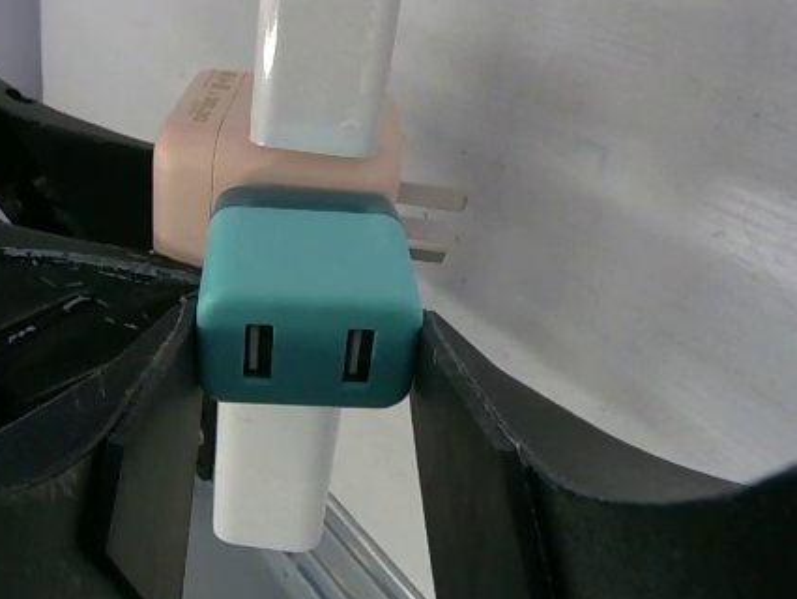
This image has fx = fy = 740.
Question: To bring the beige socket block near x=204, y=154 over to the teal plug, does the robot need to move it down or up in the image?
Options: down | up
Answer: down

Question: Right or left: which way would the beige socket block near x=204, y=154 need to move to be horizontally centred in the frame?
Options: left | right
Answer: right

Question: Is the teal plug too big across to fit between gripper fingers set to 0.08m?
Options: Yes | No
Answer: No

